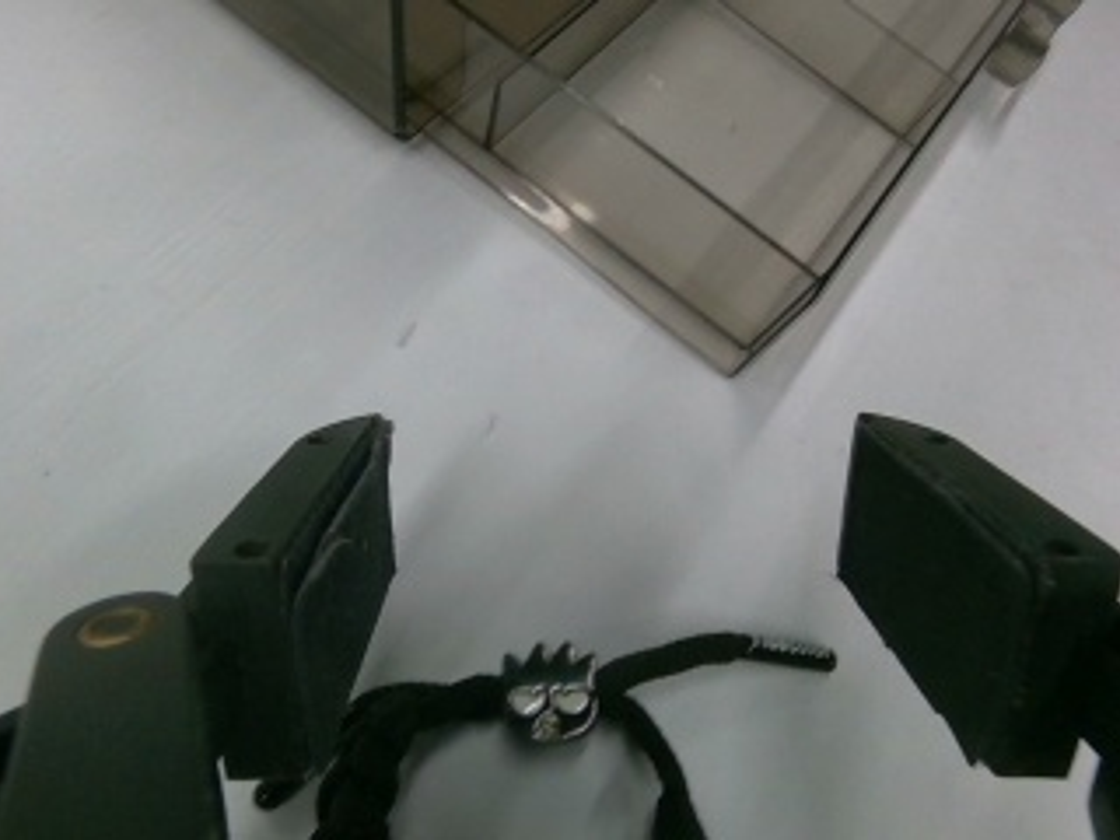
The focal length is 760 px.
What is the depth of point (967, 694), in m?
0.073
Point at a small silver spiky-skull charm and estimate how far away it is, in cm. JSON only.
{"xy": [547, 684], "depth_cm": 11.1}
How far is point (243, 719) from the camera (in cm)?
6.7
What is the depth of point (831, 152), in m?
0.168
